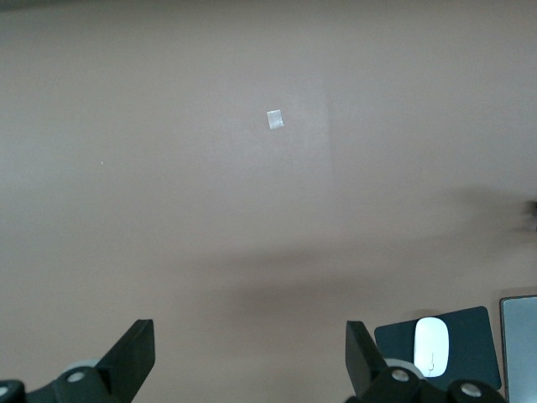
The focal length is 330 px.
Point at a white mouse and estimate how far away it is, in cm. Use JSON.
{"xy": [431, 337], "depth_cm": 57.0}
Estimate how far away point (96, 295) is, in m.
0.623
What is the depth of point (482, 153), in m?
0.555
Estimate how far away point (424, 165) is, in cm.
56.3
